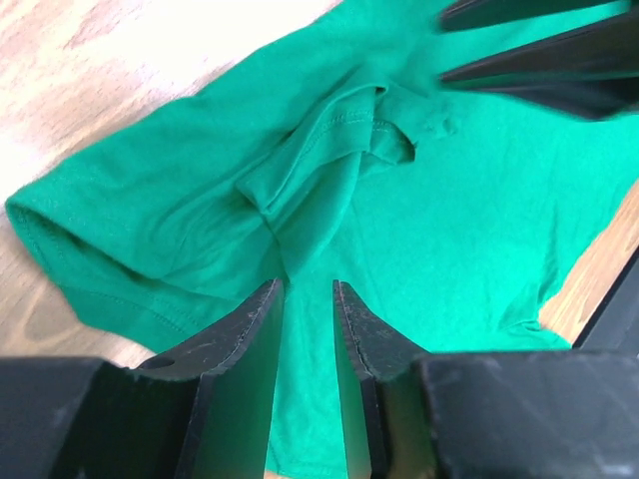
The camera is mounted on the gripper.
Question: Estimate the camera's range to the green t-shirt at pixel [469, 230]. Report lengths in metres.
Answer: Depth: 0.302 m.

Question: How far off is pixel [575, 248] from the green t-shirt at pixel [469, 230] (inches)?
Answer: Estimated: 6.2 in.

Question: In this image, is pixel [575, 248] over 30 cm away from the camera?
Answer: yep

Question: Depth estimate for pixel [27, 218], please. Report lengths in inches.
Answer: I'd estimate 6.0 in.

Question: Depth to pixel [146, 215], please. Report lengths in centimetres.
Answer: Estimated at 17.3 cm.

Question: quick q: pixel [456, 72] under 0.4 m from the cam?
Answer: yep

